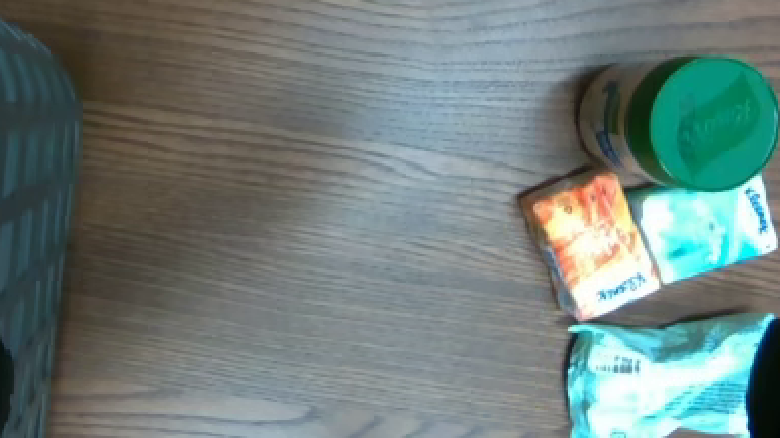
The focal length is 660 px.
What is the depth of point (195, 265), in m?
0.38
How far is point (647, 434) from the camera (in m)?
0.38
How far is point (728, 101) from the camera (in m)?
0.31
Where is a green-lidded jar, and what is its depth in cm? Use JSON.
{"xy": [679, 116], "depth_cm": 30.8}
